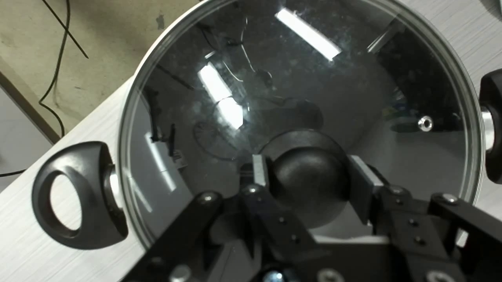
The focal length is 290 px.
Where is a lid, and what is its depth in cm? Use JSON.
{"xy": [339, 69], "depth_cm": 20.9}
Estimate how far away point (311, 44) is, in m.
0.21
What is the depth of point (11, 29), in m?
1.23
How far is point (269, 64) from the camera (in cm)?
21.0
